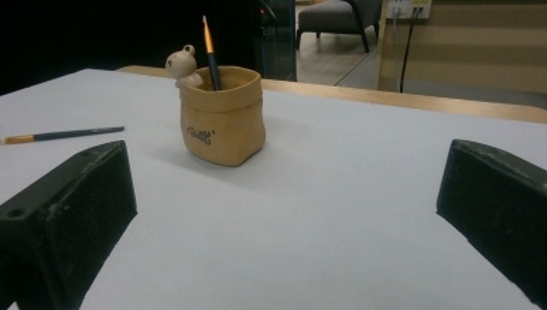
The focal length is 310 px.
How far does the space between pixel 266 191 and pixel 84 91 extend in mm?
441

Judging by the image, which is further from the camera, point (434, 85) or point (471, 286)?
point (434, 85)

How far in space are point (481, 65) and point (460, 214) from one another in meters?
1.547

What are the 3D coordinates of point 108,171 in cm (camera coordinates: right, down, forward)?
(-4.1, 0.4, 7.5)

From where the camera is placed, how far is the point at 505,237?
0.071m

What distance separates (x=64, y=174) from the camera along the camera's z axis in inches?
2.62

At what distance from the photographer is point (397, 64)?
148.6 centimetres

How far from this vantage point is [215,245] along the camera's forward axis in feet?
0.699

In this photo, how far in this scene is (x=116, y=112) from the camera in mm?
433

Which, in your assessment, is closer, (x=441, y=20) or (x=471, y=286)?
(x=471, y=286)

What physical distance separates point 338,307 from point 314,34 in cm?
423.6

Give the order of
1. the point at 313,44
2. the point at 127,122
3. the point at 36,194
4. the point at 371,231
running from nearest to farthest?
the point at 36,194 → the point at 371,231 → the point at 127,122 → the point at 313,44

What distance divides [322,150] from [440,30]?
52.32 inches

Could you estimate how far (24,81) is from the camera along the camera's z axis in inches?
43.63

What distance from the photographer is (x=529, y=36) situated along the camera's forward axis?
119.7 cm

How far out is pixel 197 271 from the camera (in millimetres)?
195

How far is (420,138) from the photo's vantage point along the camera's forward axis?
318 mm

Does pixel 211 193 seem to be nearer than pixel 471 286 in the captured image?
No

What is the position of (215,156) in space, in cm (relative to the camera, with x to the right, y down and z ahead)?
(-5.5, 0.1, 29.0)

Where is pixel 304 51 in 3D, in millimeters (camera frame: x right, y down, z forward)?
(353, -1179, 3537)

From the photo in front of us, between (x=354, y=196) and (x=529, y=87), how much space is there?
1456mm

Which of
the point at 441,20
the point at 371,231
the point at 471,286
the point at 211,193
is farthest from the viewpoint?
the point at 441,20

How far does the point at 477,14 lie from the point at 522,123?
1.195 m
